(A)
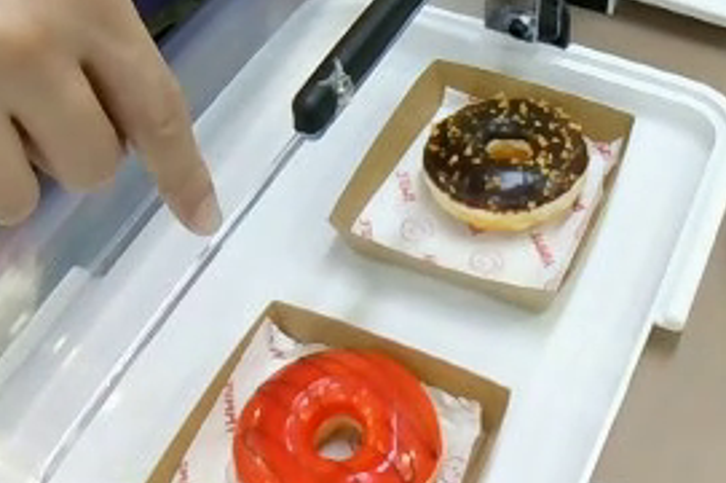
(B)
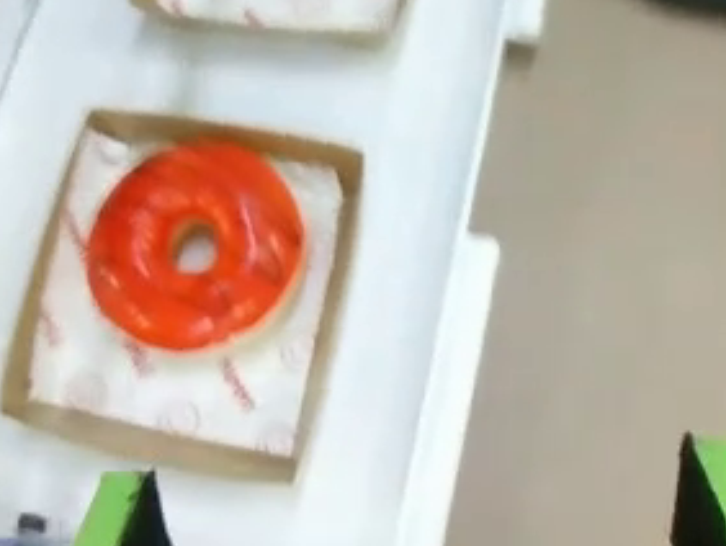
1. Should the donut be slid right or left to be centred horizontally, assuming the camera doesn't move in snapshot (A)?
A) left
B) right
A
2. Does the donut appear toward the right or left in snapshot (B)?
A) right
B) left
B
